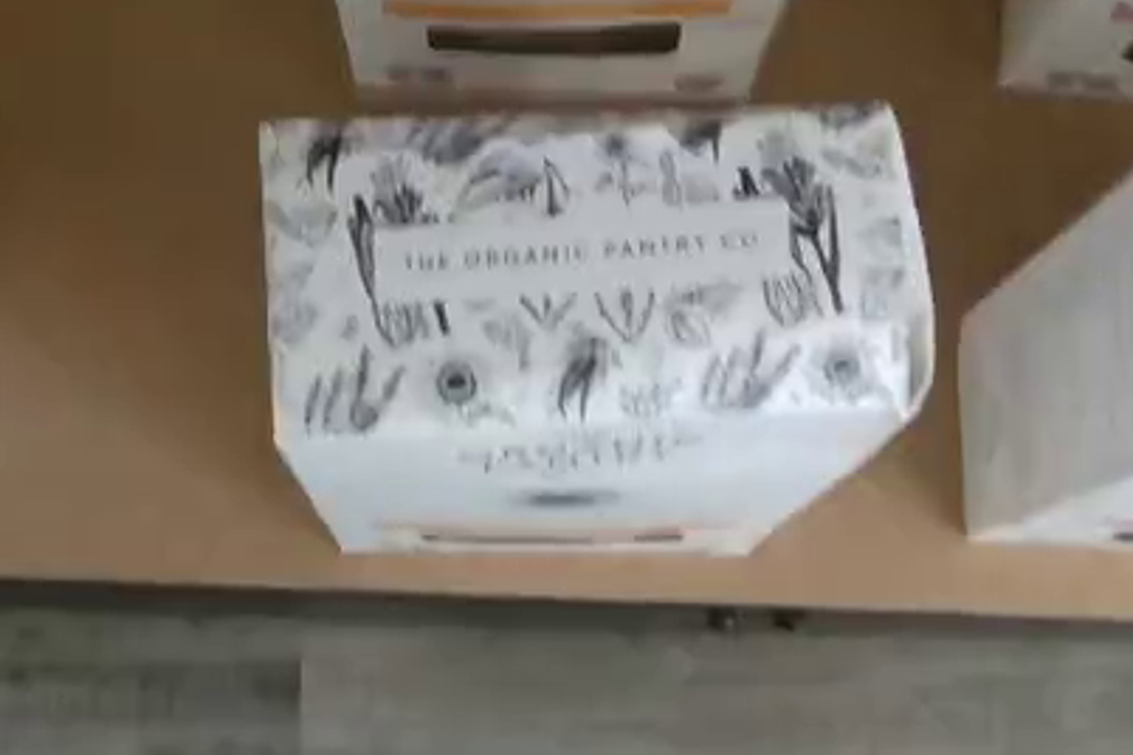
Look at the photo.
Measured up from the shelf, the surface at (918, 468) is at 0.000 m.
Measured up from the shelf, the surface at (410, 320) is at 0.185 m.
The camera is 0.498 m above the shelf.
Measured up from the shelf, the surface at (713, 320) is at 0.188 m.
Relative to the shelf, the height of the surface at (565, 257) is 0.188 m.
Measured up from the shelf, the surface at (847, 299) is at 0.189 m.
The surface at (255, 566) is 0.000 m above the shelf.
